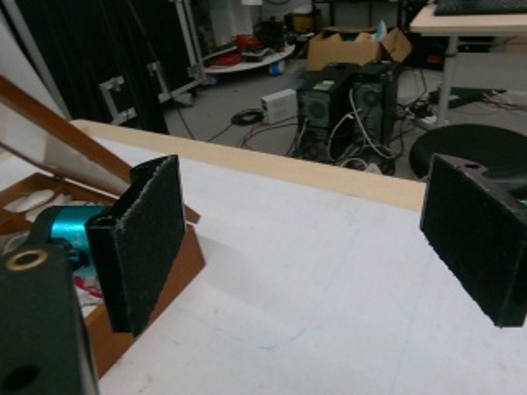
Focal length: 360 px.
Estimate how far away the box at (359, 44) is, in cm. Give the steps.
Physical size: about 68.4 cm
Edges: (308, 50), (406, 40)
Apparent size = sqrt((406 - 308)^2 + (50 - 40)^2) = 99 px
Distance from the camera = focal length * physical size / apparent size = 360 * 68.4 / 99 = 248.7 cm
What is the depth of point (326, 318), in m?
0.285
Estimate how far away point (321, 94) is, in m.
1.544
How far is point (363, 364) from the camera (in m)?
0.252
